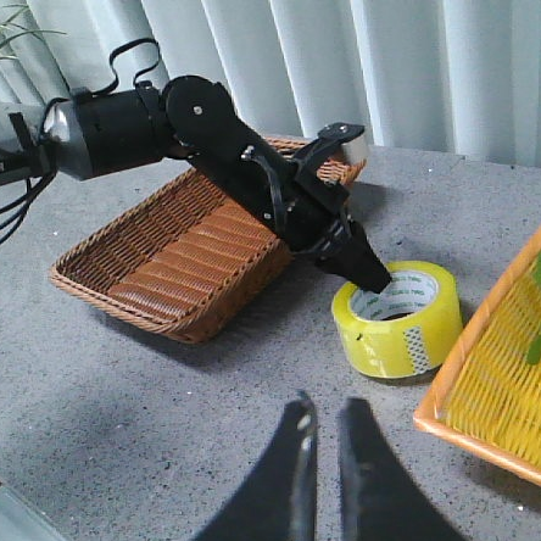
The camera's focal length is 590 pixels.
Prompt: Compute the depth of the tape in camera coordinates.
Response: 0.476 m.

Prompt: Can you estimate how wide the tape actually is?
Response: 0.101 m.

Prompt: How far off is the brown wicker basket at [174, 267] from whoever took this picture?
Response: 0.718 m.

